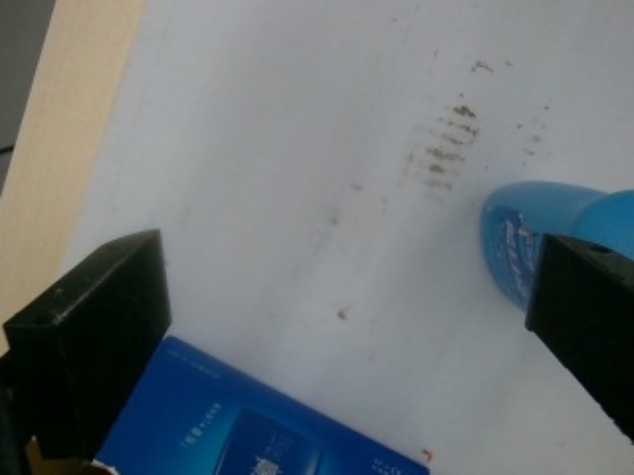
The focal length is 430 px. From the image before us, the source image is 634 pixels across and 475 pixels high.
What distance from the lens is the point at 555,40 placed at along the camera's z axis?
0.993ft

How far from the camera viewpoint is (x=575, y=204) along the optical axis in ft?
0.610

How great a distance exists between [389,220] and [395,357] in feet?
0.360

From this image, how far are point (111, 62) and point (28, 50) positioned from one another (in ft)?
2.938

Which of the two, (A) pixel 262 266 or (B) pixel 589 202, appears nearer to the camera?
(B) pixel 589 202

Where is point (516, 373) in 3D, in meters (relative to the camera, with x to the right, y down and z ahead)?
(0.153, 0.105, 0.334)

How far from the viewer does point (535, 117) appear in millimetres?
310

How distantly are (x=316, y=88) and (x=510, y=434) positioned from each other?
1.017 ft

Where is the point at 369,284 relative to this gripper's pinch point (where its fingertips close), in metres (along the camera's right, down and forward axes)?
(0.035, 0.029, 0.227)

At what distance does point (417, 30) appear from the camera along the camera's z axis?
31.4 centimetres

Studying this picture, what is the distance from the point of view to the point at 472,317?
33.3 centimetres

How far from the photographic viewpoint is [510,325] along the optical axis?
0.330 metres

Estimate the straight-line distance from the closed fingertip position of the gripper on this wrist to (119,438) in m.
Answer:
0.204

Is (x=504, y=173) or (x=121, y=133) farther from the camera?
(x=121, y=133)

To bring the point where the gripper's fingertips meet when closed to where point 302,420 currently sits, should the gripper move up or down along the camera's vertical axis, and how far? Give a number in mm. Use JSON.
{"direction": "down", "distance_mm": 135}

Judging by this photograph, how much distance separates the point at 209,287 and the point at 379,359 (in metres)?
0.152

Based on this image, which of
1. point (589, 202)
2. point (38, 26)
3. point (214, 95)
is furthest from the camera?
point (38, 26)

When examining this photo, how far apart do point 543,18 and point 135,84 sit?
311mm

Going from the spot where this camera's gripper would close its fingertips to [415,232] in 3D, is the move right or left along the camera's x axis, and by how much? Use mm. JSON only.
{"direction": "right", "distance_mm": 68}

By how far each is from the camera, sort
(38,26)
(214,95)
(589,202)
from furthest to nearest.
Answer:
(38,26) → (214,95) → (589,202)

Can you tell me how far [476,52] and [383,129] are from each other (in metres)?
0.084

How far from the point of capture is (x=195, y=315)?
0.365m

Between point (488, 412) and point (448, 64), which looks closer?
point (448, 64)

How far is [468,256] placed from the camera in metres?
0.328

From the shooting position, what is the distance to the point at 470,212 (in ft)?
1.064

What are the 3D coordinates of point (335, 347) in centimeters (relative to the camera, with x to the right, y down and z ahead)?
(1.5, 9.0, 35.1)

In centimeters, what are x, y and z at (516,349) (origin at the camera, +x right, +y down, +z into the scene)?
(15.2, 8.6, 33.2)
